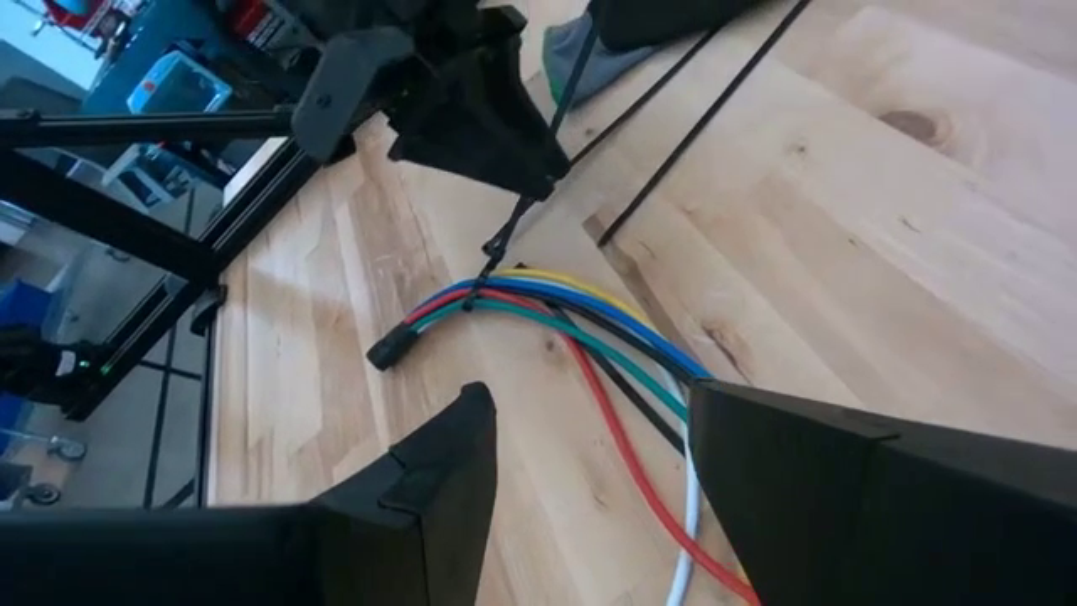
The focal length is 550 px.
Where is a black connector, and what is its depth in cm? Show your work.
Pixel: (397, 342)
Endpoints: (374, 364), (413, 329)
Size in the image = sqrt((413 - 374)^2 + (364 - 329)^2) = 52 px
Actual size ≈ 3.5 cm
Distance = focal length * actual size / size in the image = 550 * 3.5 / 52 = 37.0 cm
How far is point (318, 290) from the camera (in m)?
0.460
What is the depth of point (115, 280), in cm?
315.5
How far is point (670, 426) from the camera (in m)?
0.231
